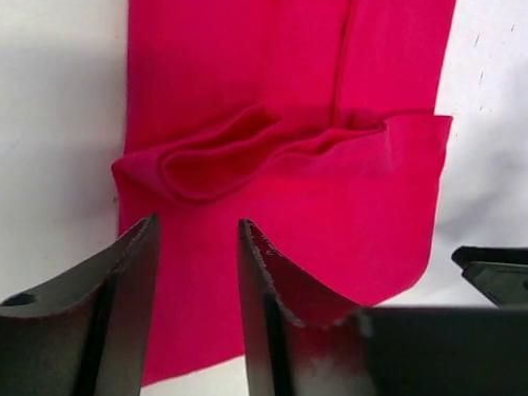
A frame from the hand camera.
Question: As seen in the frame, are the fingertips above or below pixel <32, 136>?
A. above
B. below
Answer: B

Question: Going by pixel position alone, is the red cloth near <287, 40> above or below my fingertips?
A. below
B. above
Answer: B

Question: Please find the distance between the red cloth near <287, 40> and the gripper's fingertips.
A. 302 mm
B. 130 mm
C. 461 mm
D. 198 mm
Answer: B

